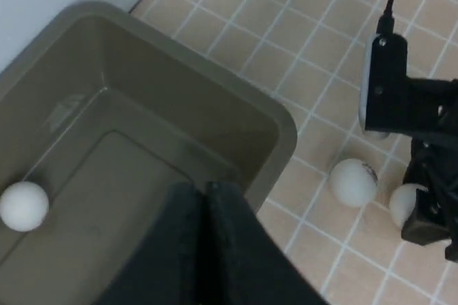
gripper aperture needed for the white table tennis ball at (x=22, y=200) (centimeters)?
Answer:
Just about 4.0 centimeters.
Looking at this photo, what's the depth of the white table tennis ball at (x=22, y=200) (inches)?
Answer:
20.3 inches or so.
